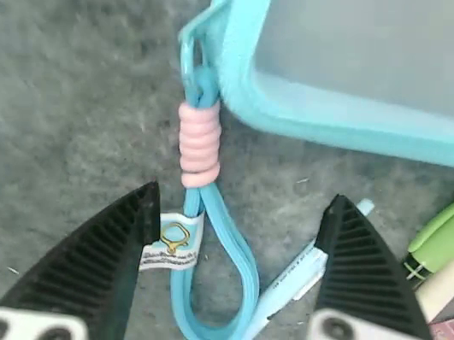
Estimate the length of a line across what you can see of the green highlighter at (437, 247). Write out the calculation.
Real span ≈ 1.8 cm
Edge pixels: (422, 228), (449, 261)
Span in pixels = √((449 - 422)² + (261 - 228)²) = 43 px
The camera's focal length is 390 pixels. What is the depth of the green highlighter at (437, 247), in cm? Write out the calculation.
Distance = focal length × real span / span in pixels = 390 × 1.8 / 43 = 16.3 cm
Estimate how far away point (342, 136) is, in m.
0.130
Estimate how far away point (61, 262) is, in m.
0.093
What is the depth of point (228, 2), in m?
0.128
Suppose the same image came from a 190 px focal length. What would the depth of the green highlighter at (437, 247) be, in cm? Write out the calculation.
Distance = focal length × real span / span in pixels = 190 × 1.8 / 43 = 8.0 cm
